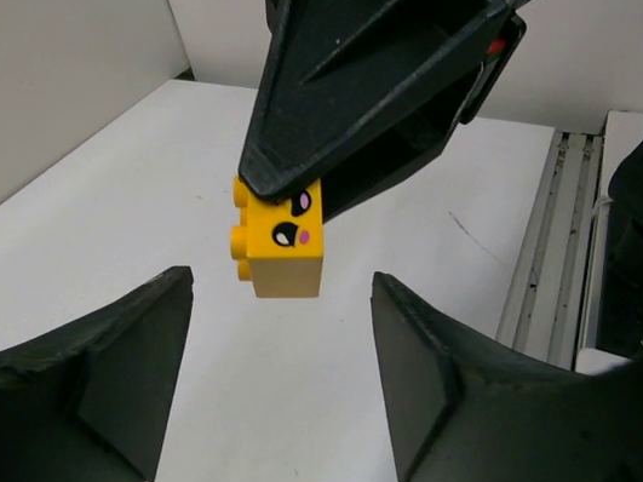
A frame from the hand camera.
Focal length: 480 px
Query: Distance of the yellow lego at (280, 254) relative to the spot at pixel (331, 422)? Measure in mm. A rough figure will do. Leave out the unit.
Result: 316
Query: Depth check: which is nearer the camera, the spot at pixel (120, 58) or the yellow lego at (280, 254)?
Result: yellow lego at (280, 254)
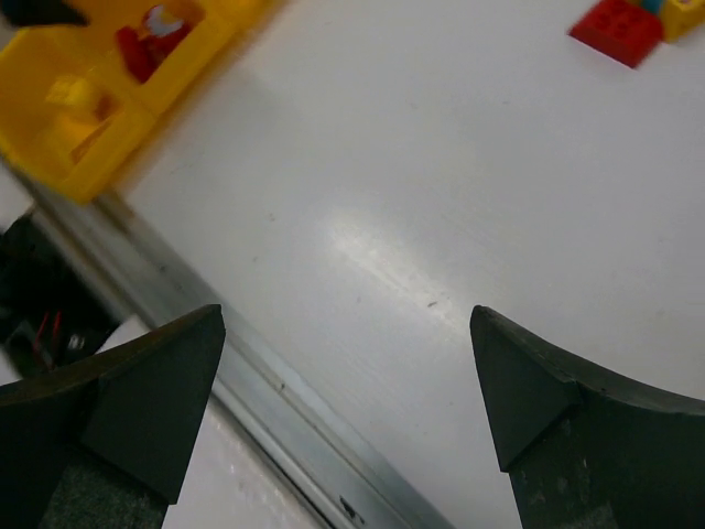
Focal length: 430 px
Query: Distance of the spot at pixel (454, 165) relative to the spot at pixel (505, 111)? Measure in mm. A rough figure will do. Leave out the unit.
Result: 61
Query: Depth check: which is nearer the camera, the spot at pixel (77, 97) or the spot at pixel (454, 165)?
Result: spot at pixel (454, 165)
